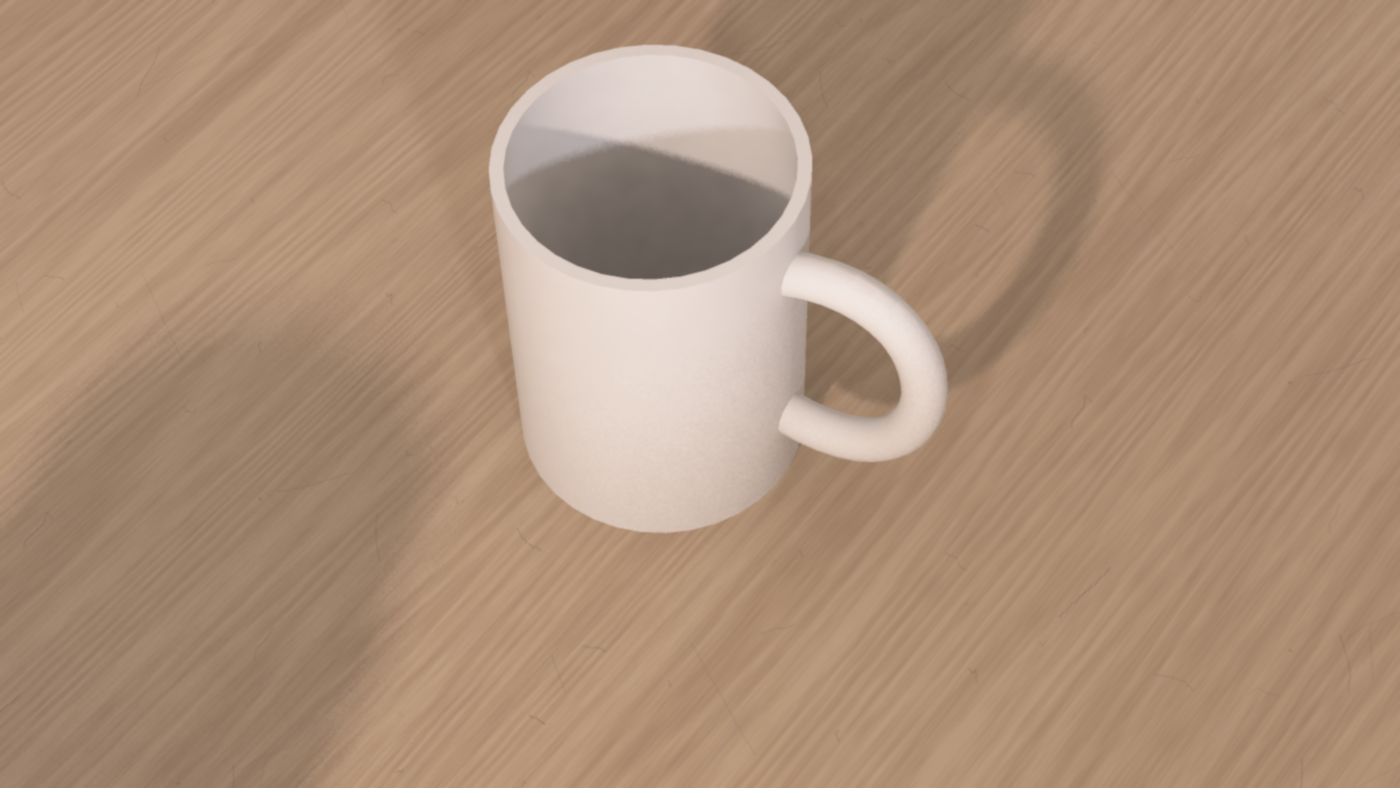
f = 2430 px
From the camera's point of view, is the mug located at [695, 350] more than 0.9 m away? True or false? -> false
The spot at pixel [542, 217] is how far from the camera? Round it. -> 0.55 m
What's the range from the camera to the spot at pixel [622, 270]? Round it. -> 0.58 m
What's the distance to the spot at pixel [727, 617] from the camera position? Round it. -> 0.55 m
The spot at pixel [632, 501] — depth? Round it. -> 0.55 m
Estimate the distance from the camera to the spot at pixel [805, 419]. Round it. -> 0.55 m
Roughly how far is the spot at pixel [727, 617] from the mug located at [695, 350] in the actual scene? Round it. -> 0.07 m
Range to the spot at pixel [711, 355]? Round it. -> 0.51 m
